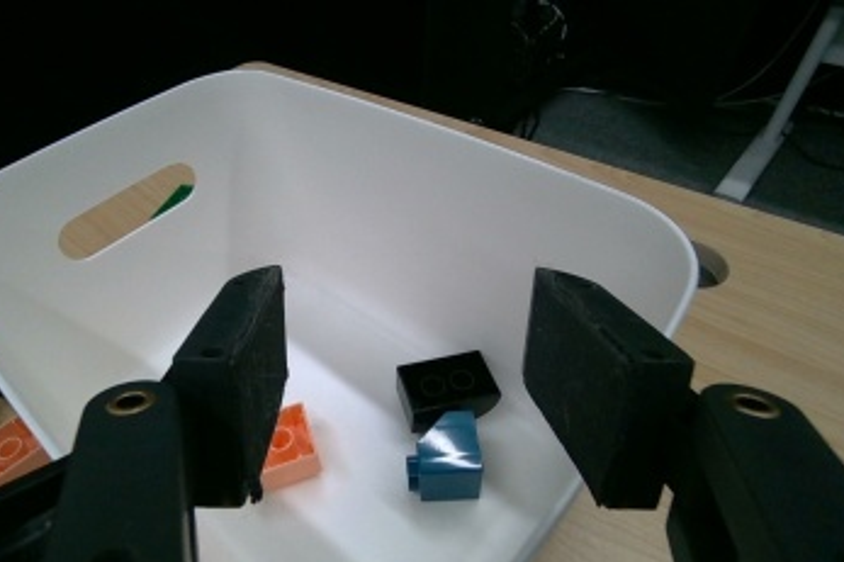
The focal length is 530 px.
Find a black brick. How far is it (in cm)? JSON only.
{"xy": [451, 388], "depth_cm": 27.3}
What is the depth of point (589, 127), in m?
1.673
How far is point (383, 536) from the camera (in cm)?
24.8
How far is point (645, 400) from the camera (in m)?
0.070
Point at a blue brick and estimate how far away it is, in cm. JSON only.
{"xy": [451, 461], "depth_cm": 23.7}
